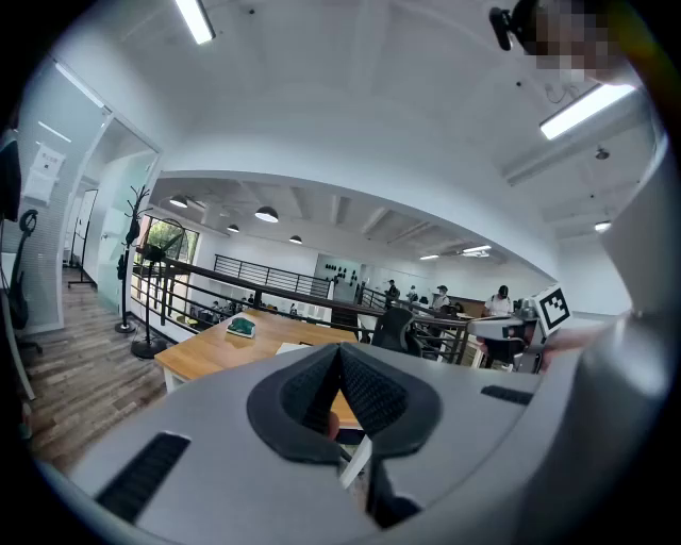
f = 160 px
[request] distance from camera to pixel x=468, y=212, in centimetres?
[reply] 167.4
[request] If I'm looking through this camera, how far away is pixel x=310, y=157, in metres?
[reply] 1.544
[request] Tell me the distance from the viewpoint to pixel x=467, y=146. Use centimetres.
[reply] 169.7
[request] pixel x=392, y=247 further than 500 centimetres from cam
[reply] Yes
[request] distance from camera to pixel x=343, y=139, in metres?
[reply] 1.587
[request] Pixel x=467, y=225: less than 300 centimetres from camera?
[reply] Yes
